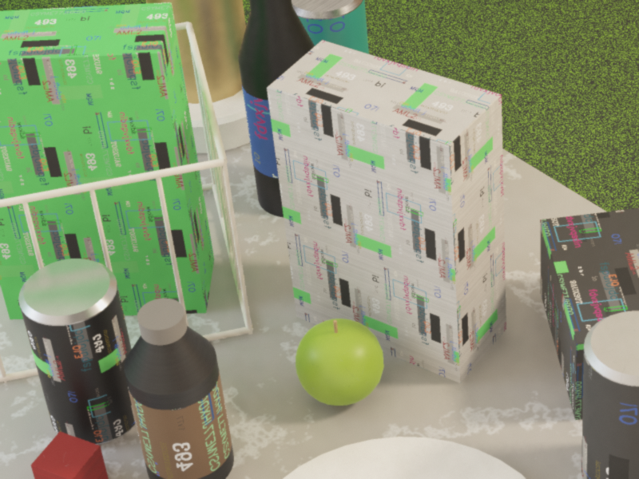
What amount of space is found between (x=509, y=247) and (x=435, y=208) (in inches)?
8.51

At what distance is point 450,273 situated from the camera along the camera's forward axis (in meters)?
1.113

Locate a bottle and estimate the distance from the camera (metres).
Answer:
[177, 397], 1.059 metres

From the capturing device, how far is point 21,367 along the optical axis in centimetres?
122.9

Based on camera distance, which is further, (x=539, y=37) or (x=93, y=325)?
(x=539, y=37)

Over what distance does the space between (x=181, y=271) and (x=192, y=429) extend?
7.20 inches

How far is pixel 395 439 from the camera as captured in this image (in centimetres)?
112.0

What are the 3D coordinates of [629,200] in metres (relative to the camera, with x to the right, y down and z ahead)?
(0.470, -0.059, 2.515)

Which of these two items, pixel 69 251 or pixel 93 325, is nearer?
pixel 93 325

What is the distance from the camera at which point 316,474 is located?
3.622ft

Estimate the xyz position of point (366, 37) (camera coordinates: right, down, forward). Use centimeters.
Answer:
(3.9, -16.8, 138.5)

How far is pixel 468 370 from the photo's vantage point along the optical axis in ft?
3.871

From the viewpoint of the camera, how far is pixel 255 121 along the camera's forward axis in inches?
50.70

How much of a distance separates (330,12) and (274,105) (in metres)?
0.248

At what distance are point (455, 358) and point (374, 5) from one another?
1915 mm

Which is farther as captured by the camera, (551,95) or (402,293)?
(551,95)

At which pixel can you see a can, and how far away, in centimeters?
(80, 348), 109.8 centimeters

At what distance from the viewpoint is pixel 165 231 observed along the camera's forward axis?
120.7cm

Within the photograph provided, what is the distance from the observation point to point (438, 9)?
9.773ft
